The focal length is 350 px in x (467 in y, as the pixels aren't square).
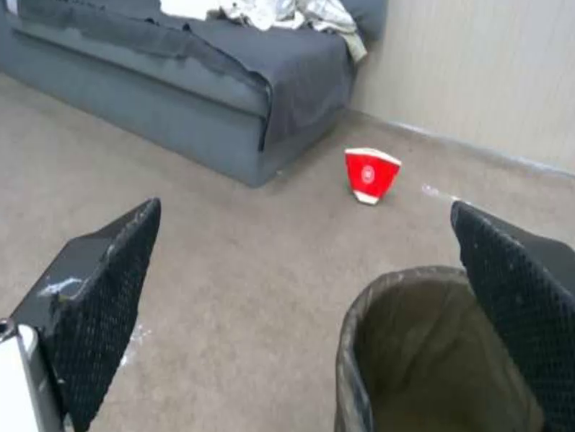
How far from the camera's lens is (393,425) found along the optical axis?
16.55 inches

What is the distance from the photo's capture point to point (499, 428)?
1.296 feet

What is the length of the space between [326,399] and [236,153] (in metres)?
0.573

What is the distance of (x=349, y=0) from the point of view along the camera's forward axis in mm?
1270

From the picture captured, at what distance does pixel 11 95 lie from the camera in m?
1.303

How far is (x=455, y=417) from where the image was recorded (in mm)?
417

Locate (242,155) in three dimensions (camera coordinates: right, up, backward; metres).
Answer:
(-0.126, 0.124, -0.963)

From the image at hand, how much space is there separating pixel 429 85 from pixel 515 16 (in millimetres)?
306

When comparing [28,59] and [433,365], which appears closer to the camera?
[433,365]

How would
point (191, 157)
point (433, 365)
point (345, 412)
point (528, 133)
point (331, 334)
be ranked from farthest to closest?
1. point (528, 133)
2. point (191, 157)
3. point (331, 334)
4. point (433, 365)
5. point (345, 412)

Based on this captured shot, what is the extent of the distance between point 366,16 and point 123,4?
849 millimetres

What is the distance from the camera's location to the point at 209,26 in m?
1.002

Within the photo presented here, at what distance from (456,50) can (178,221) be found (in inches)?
43.86

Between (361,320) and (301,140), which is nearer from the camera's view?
(361,320)

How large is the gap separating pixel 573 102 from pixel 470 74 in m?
0.320

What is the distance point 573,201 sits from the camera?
1.164 metres

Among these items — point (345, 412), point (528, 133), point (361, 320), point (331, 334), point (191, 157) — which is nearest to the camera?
point (345, 412)

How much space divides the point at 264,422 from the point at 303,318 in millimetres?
187

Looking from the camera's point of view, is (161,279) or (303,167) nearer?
(161,279)

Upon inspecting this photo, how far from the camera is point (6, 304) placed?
60.0 centimetres

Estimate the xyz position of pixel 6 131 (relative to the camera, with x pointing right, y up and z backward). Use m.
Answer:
(-0.917, 0.208, -1.083)

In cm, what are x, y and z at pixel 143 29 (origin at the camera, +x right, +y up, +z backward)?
(-41.0, 39.7, -97.2)

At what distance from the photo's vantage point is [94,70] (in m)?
1.150
